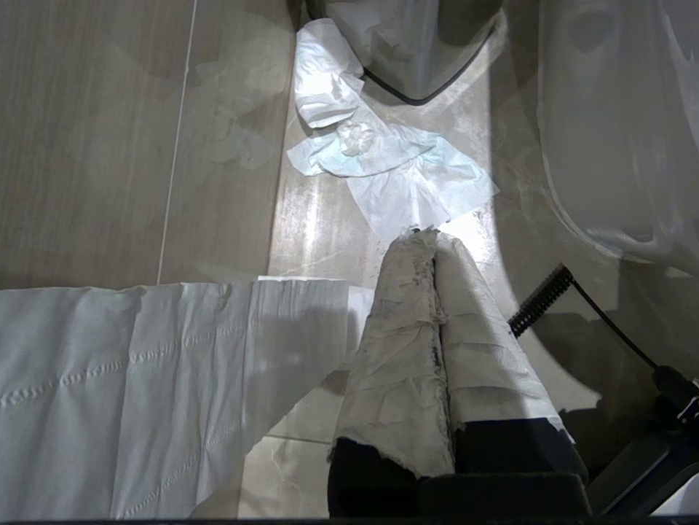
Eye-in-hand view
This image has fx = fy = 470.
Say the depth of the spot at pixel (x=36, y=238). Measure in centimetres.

around 23.8 centimetres

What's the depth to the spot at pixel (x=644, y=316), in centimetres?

around 57.7 centimetres

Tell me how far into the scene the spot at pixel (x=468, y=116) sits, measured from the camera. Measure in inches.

around 24.3 inches

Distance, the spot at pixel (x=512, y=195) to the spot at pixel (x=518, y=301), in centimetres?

around 13.8 centimetres

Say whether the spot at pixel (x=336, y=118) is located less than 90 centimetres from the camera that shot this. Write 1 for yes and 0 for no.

1

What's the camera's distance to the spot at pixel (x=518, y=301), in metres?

around 0.592 metres

